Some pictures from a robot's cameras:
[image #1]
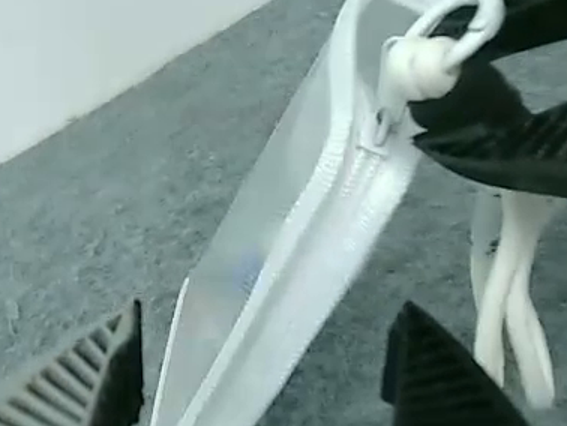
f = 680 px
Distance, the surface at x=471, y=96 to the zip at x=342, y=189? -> 3.7 centimeters
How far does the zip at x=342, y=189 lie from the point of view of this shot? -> 16.3 centimeters
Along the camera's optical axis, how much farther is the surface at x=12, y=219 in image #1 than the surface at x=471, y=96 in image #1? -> 29.8 centimeters
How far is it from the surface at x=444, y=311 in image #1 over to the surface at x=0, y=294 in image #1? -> 25.2 centimeters
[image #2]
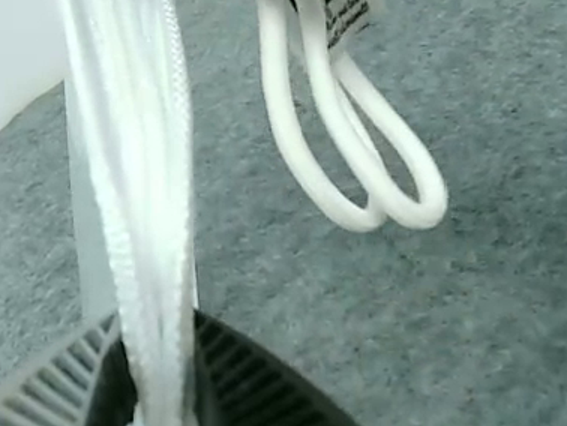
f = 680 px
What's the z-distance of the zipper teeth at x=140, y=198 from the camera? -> 12.2 centimeters
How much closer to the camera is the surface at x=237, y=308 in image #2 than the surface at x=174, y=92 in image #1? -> 19.4 centimeters
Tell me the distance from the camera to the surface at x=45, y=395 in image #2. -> 9.3 centimeters
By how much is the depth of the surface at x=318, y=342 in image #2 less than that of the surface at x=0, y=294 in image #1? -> 10.3 centimeters
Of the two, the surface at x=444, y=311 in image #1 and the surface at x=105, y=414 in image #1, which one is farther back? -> the surface at x=444, y=311 in image #1
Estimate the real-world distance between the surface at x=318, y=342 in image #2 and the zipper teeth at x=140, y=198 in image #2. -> 18.1 centimeters
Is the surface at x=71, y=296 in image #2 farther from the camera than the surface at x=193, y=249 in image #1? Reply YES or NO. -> NO
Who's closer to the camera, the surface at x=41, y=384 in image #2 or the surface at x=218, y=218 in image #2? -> the surface at x=41, y=384 in image #2
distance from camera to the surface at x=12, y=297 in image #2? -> 33.9 centimeters
